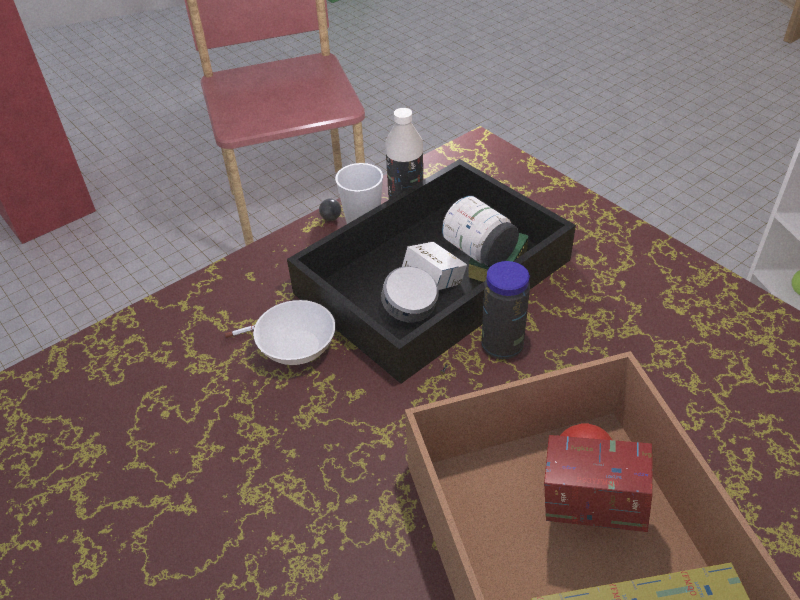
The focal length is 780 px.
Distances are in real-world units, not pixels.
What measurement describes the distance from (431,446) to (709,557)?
349 millimetres

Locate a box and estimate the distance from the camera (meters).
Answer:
(436,263), 1.222 meters

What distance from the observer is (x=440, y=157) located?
152.5 centimetres

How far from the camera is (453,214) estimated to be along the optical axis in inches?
48.04

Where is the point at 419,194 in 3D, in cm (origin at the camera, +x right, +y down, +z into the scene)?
(3.3, -18.1, 134.3)

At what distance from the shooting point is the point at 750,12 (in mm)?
3642

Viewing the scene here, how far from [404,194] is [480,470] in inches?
20.15

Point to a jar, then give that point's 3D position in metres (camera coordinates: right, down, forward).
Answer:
(480,231), at (0.122, -0.104, 1.190)

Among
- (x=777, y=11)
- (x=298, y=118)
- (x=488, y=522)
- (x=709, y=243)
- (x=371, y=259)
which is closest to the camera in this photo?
(x=488, y=522)

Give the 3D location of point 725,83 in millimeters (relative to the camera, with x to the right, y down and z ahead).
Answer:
(1329, -884, 3201)

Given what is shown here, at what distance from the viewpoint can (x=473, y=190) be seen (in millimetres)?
1386

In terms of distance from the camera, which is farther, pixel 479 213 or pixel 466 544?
pixel 479 213

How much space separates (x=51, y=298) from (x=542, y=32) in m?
2.40

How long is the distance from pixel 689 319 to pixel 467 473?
0.44 m

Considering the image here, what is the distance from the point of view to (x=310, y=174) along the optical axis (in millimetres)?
2856

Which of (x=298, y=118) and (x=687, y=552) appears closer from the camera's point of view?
(x=687, y=552)

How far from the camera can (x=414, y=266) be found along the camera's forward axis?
124.6 centimetres

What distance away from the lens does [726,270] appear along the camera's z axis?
4.167ft

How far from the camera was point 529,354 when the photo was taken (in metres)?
1.16
